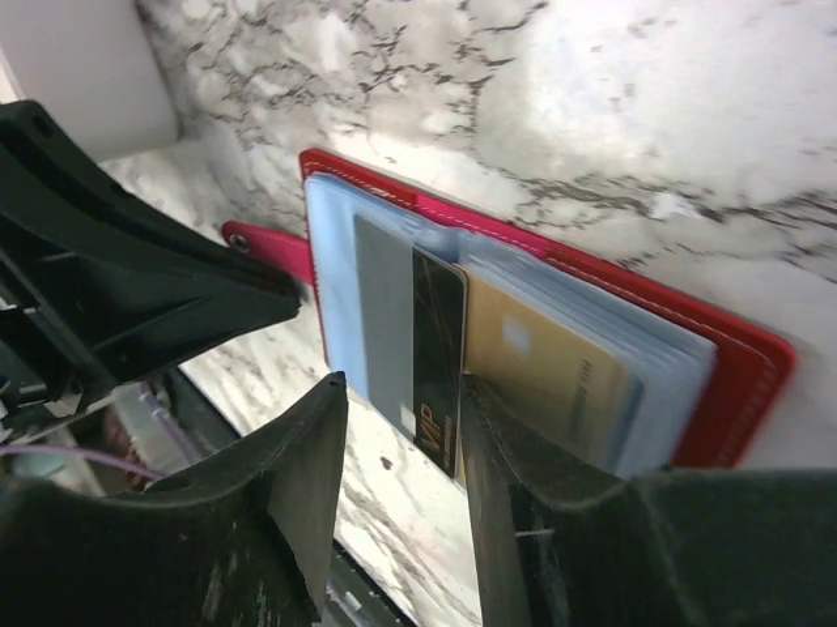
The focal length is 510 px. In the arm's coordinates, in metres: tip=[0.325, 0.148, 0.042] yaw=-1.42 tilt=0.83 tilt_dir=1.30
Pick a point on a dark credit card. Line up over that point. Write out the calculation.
Dark credit card: pixel (440, 284)
Where the gripper would land: (438, 361)
Offset right in the picture ~ 0.001 m
Offset up in the picture ~ 0.027 m
Picture right, in the arm's axes = (cos(yaw), sin(yaw)) = (cos(-1.42), sin(-1.42)) = (0.150, -0.989)
Picture up, in the arm's axes = (-sin(yaw), cos(yaw)) = (0.989, 0.150)
Move = offset right * picture right + offset up * picture up = 0.001 * (0.150, -0.989) + 0.027 * (0.989, 0.150) = (0.027, 0.003) m
Goal = tip + move = (0.325, 0.148) + (0.027, 0.003) = (0.352, 0.151) m
Distance to move = sqrt(0.027**2 + 0.003**2) = 0.027 m
Lined up already (within 0.02 m)? 0.027 >= 0.02, so no
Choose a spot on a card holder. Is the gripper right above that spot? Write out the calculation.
Card holder: pixel (756, 362)
Where the gripper would land: (438, 361)
Offset right in the picture ~ 0.076 m
Offset up in the picture ~ 0.032 m
Picture right, in the arm's axes = (cos(yaw), sin(yaw)) = (cos(-1.42), sin(-1.42)) = (0.150, -0.989)
Picture up, in the arm's axes = (-sin(yaw), cos(yaw)) = (0.989, 0.150)
Move = offset right * picture right + offset up * picture up = 0.076 * (0.150, -0.989) + 0.032 * (0.989, 0.150) = (0.043, -0.070) m
Goal = tip + move = (0.325, 0.148) + (0.043, -0.070) = (0.368, 0.078) m
Distance to move = sqrt(0.043**2 + (-0.070)**2) = 0.082 m
Lined up (within 0.02 m)? 0.082 >= 0.02, so no
